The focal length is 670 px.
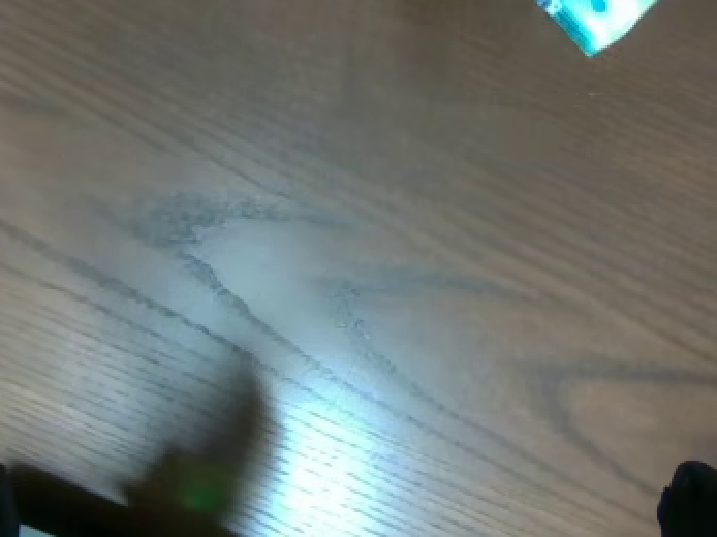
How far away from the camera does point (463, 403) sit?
0.348 m

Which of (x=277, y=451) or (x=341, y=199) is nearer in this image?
(x=341, y=199)

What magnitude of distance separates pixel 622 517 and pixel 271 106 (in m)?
0.282

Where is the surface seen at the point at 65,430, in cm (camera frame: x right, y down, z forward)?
(-15.6, 8.6, 34.9)

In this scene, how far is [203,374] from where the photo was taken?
343mm

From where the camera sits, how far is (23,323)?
0.336 m

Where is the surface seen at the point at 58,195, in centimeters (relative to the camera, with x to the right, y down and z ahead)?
(-14.8, -3.6, 32.3)

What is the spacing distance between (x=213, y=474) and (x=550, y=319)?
19.3cm

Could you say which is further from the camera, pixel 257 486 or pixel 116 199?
pixel 257 486

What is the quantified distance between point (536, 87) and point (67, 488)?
31.8 cm

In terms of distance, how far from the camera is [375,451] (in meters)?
0.353

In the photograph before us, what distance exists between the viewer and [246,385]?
34.5cm

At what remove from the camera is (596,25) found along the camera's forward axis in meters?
0.284

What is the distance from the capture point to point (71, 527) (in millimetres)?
350

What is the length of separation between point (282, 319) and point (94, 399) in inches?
4.30

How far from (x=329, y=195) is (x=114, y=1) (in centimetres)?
13.5

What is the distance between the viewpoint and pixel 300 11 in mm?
308

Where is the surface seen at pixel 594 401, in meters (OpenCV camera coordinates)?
(0.120, 0.068, 0.349)

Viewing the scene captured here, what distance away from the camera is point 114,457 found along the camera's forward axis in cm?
35.3

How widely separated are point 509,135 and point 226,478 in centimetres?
22.8

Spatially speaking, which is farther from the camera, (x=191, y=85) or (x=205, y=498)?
(x=205, y=498)
